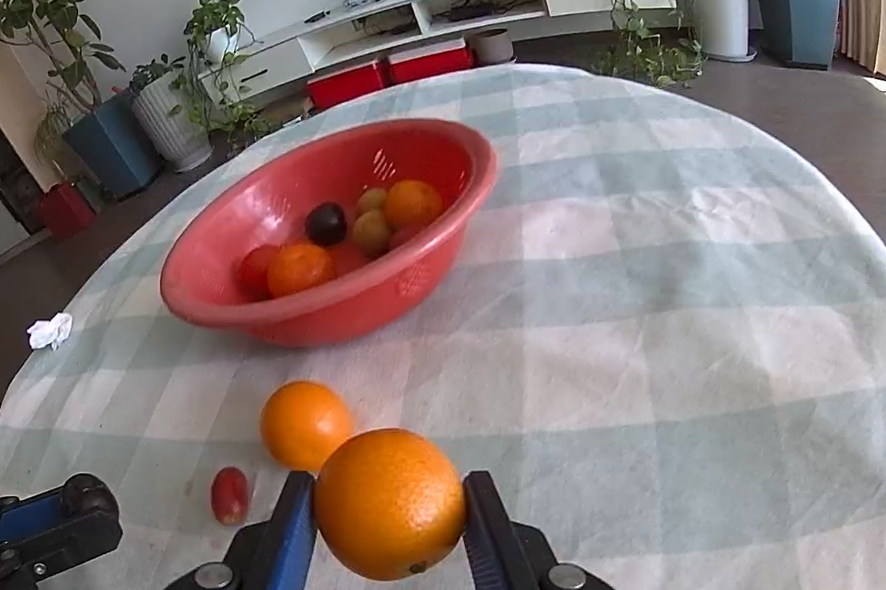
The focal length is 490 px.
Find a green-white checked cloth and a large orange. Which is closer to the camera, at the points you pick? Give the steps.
Green-white checked cloth: at (693, 374), depth ≈ 17.2 cm
Large orange: at (387, 492), depth ≈ 10.5 cm
Comparison: 10.5 < 17.2
Answer: large orange
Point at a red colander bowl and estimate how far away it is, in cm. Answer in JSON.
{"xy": [263, 208], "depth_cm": 32.3}
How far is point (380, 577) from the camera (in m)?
0.108
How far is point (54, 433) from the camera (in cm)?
30.5
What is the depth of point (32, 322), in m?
1.848
